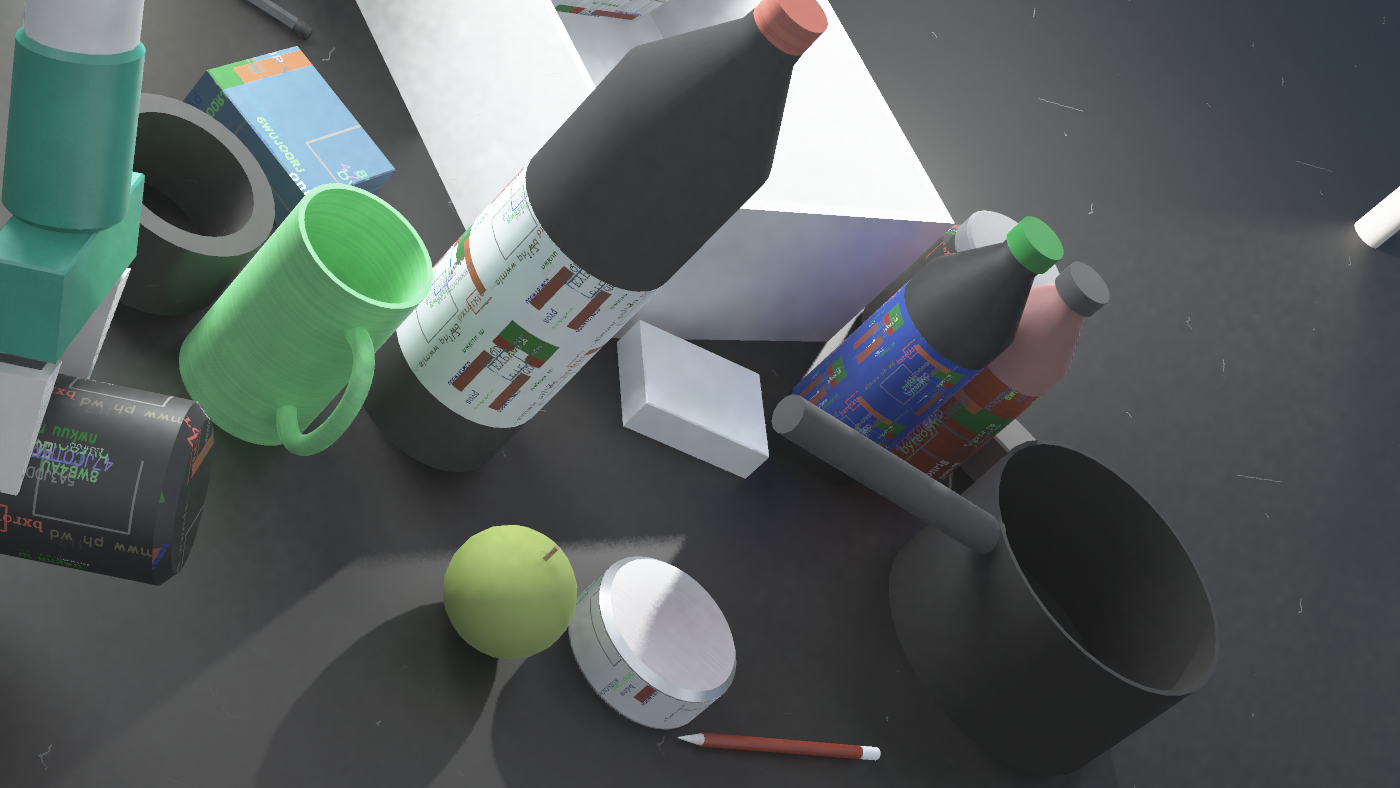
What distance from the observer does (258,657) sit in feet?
3.90

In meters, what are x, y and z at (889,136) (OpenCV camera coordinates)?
(0.114, -0.154, 1.589)

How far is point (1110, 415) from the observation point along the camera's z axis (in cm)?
179.5

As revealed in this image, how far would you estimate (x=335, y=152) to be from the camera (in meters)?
1.39

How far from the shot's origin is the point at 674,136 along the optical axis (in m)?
1.20

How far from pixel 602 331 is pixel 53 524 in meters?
0.33

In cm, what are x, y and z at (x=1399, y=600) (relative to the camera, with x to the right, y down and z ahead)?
(50.0, 14.8, 189.5)

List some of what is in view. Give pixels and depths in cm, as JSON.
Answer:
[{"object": "box", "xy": [291, 126], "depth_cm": 138.2}]

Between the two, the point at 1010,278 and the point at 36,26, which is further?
the point at 1010,278

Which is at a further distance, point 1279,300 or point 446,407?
point 1279,300

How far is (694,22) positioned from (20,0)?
19.24 inches

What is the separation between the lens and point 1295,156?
2.25 metres

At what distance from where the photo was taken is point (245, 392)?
1.24 metres

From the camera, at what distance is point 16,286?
97.7 centimetres

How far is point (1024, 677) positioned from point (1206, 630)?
0.14 meters

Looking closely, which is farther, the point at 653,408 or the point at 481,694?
the point at 653,408

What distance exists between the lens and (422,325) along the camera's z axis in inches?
51.20

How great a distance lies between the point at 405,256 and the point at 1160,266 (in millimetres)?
864
